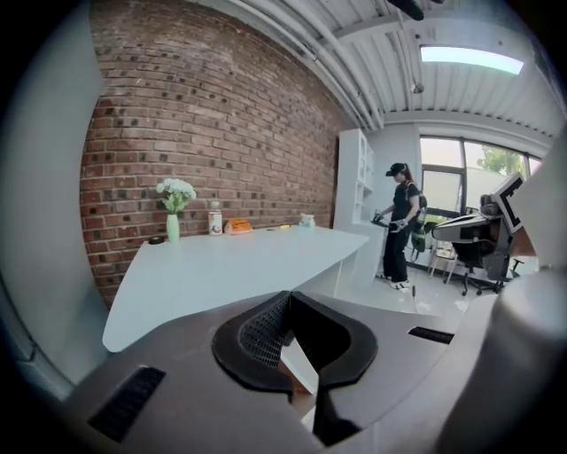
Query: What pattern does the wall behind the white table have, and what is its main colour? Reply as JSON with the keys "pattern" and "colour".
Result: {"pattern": "brick", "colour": "reddish-brown"}
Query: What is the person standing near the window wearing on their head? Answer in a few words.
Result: A dark cap
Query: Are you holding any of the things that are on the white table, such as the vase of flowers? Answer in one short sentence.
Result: No, the vase and the other items are standing on the table, away from your gripper.
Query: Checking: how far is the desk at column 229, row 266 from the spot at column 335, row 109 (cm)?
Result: 218.9
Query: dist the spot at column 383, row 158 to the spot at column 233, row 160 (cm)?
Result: 265.7
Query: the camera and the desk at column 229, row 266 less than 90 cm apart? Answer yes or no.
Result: Yes
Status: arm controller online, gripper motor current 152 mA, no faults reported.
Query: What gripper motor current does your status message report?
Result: 152 mA
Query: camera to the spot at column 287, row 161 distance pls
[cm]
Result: 105.0
